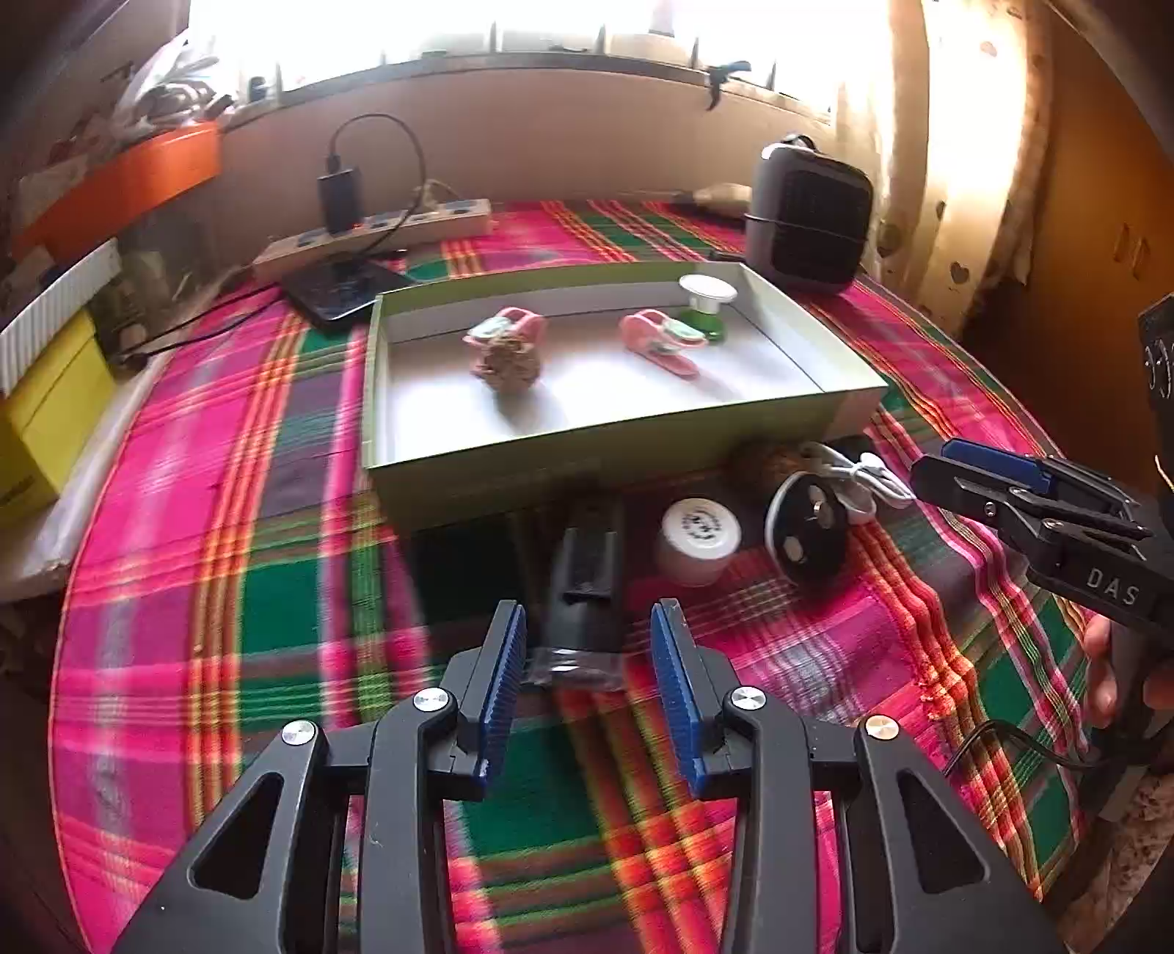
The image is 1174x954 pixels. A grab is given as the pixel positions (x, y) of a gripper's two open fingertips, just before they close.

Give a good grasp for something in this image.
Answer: [[602, 340], [714, 365]]

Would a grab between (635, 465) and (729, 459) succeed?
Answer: No

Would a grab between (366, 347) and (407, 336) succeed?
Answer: No

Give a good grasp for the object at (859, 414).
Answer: [[357, 459], [413, 446]]

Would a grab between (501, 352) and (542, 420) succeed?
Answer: No

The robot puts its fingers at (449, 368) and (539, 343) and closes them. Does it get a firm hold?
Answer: No

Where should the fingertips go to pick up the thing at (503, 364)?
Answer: [[449, 417], [564, 358]]

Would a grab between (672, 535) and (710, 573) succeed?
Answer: No

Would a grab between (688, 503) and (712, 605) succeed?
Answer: Yes

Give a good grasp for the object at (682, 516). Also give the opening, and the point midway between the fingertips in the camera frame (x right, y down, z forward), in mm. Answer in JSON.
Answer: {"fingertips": [[642, 514], [742, 596]], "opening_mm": 48, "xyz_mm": [37, 20, 159]}

